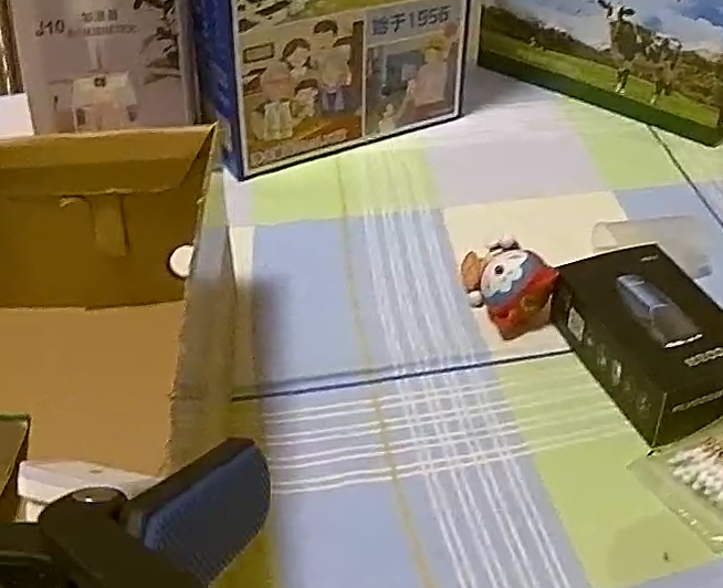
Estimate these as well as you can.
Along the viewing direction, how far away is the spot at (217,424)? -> Estimated at 41.3 centimeters.
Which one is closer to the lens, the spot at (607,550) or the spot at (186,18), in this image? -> It's the spot at (607,550).
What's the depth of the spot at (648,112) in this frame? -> The camera is 73.8 centimeters from the spot at (648,112).
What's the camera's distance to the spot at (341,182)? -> I'd say 67.6 centimeters.
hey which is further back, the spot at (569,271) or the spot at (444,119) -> The spot at (444,119), by depth.
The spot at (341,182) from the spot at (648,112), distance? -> ~30.6 centimeters
